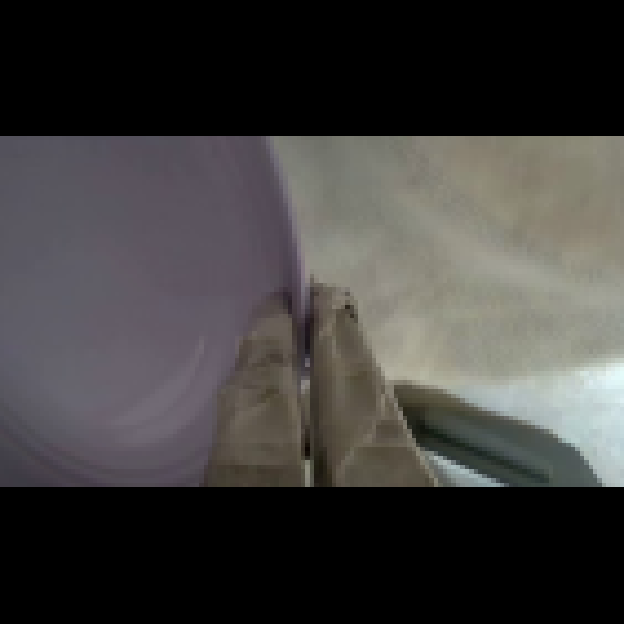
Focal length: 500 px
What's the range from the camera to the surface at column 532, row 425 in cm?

66.6cm

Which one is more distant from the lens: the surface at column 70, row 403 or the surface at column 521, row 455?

the surface at column 521, row 455

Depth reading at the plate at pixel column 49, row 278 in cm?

20.2cm

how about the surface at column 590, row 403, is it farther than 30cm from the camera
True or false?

true

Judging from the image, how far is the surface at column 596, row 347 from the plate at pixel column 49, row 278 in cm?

58.2cm

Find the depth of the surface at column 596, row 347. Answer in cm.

59.0cm

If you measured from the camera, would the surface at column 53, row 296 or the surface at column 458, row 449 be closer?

the surface at column 53, row 296

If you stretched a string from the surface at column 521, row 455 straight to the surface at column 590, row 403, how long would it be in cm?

22.2cm

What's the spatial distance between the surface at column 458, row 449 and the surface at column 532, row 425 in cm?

25.6cm

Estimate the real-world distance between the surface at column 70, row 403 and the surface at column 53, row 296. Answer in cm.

4.8cm

